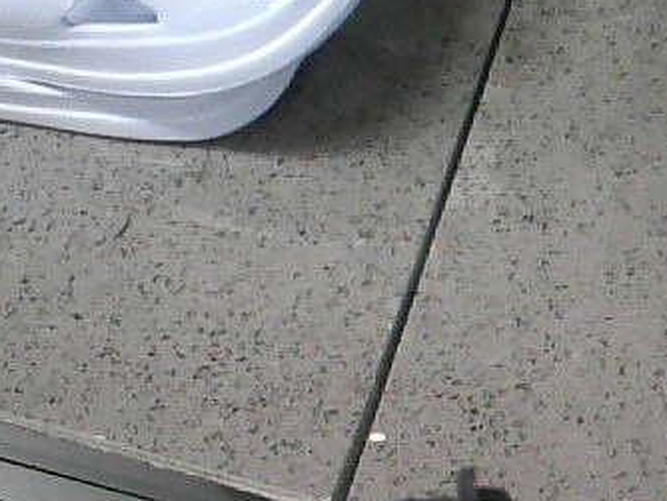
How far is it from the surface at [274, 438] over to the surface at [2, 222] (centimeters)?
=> Straight line: 12.9 centimeters.
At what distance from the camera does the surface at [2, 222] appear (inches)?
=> Roughly 14.0 inches from the viewpoint.
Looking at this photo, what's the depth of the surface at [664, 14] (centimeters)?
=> That's 35.1 centimeters.
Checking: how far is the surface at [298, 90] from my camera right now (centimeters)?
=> Looks like 36.2 centimeters.
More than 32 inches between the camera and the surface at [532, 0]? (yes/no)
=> No.
